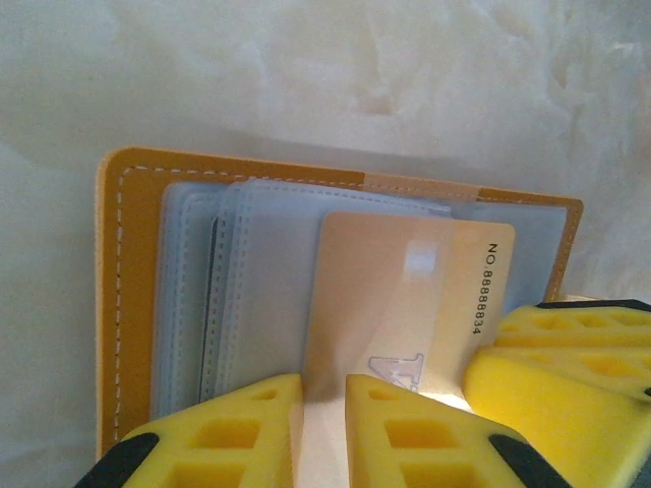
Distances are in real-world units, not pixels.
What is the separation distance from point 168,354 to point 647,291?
290 millimetres

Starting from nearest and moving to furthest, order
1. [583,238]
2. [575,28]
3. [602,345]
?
1. [602,345]
2. [575,28]
3. [583,238]

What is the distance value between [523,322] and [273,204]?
89 millimetres

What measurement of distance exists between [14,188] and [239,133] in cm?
4.0

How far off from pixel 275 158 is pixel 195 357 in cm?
4.5

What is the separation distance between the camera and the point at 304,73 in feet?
0.29

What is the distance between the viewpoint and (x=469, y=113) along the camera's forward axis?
0.393 feet

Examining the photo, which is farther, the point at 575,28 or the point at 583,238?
the point at 583,238

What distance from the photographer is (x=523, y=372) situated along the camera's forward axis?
94mm

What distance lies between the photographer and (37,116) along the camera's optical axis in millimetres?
64

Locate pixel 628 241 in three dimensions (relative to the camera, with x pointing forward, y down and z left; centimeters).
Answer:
(21.2, -0.3, -16.6)

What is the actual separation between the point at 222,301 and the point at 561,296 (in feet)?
0.55

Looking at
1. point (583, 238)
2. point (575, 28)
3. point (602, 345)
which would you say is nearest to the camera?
point (602, 345)

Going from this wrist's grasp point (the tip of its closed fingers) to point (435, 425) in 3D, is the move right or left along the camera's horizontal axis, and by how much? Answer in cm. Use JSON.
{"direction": "right", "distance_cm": 2.0}

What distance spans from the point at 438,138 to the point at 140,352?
0.09 metres

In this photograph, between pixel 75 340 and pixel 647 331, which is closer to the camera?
pixel 75 340

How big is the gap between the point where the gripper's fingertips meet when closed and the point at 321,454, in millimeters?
18

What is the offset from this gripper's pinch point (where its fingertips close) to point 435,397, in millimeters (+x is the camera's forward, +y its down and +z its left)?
(13, 6, -30)

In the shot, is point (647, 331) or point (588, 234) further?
point (588, 234)

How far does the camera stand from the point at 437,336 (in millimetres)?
101

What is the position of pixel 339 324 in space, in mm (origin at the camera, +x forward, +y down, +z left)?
(88, 17, -4)

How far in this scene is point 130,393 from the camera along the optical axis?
75 mm

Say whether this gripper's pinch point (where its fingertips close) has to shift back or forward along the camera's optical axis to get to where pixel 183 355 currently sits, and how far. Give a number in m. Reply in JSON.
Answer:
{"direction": "back", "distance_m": 0.018}

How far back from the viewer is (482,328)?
4.20 inches

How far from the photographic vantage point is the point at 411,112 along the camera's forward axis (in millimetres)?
107

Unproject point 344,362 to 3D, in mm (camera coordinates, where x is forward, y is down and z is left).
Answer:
(91, 26, -6)

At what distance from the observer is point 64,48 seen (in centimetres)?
6.4
